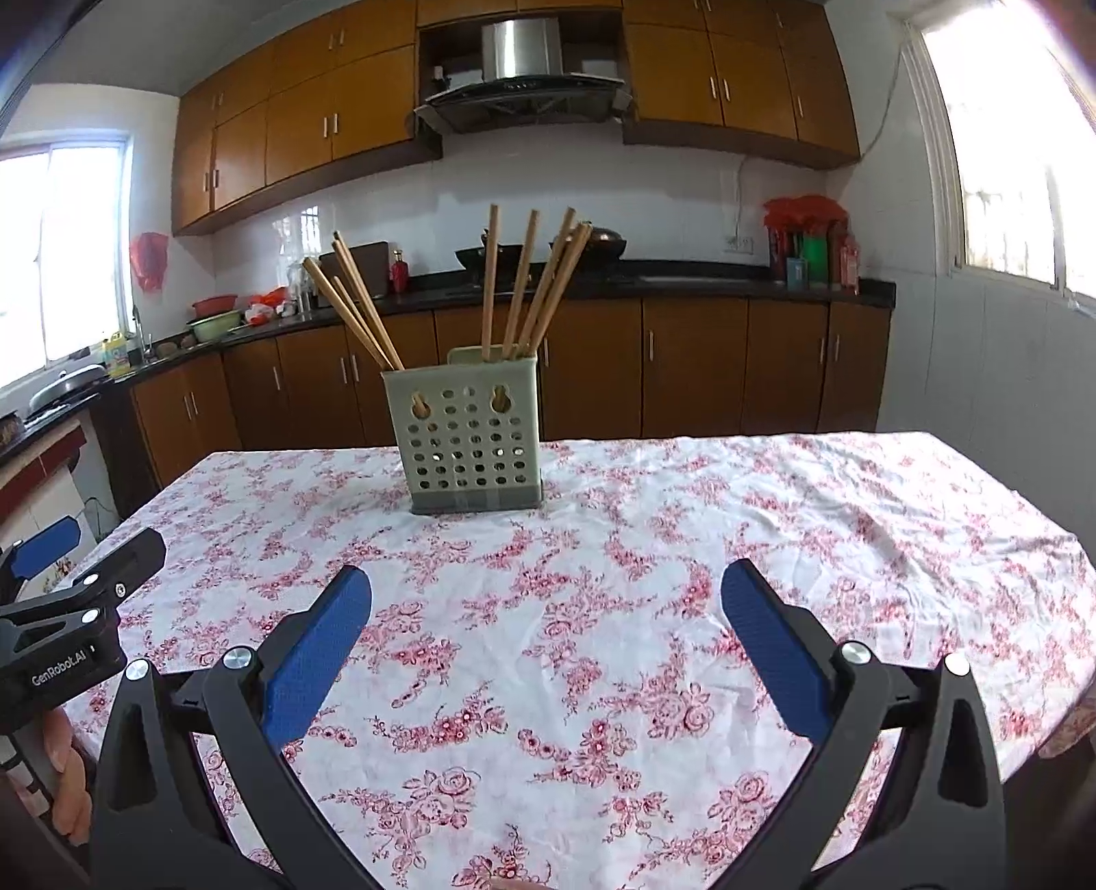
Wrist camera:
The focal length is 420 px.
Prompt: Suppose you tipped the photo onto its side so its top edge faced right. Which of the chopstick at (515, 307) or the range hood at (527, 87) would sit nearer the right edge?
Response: The range hood.

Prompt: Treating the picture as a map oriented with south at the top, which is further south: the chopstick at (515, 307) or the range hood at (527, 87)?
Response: The range hood.

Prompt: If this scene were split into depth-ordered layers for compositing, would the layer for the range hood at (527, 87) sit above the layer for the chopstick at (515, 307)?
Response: No.

